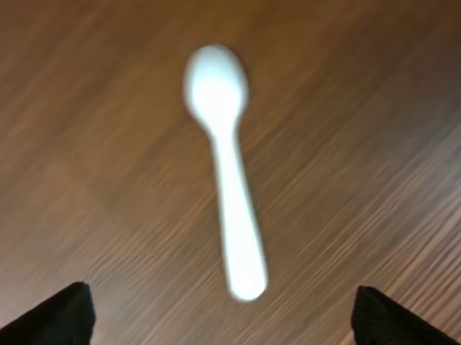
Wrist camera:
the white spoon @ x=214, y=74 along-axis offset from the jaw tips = 15 centimetres
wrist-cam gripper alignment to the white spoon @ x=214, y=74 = 1 centimetre left, then 4 centimetres up
